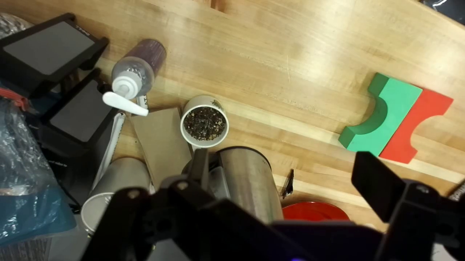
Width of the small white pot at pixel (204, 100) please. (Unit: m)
roughly 0.080 m
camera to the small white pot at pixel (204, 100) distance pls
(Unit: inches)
roughly 17.4 in
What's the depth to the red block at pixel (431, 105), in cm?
roughly 49.3 cm
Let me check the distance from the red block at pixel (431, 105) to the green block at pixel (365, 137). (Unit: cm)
roughly 12.9 cm
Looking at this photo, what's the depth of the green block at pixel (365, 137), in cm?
roughly 50.9 cm
